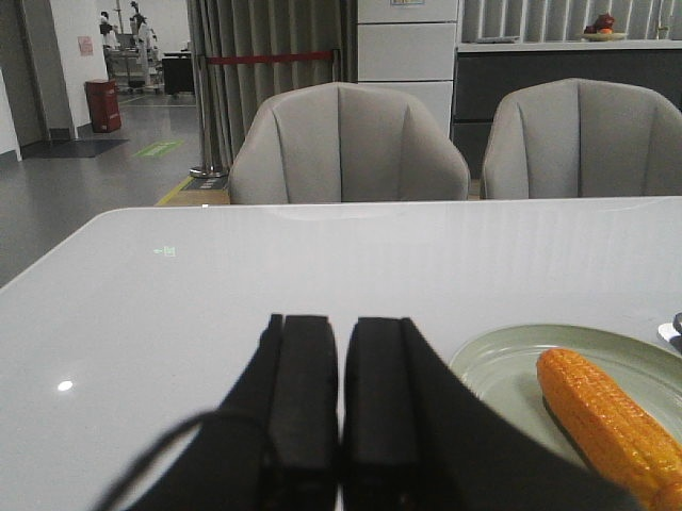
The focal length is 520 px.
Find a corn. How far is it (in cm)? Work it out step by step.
Location: (629, 447)
Opposite edges: (586, 457), (637, 404)
Apparent size = sqrt((637 - 586)**2 + (457 - 404)**2) = 74 px
Physical size ~ 4.5 cm
Distance from the camera = focal length * physical size / apparent size = 520 * 4.5 / 74 = 31.6 cm
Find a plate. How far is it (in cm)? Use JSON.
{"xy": [493, 364], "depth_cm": 42.3}
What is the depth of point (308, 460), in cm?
7.3
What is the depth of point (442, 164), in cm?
108.5
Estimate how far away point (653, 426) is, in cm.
30.6
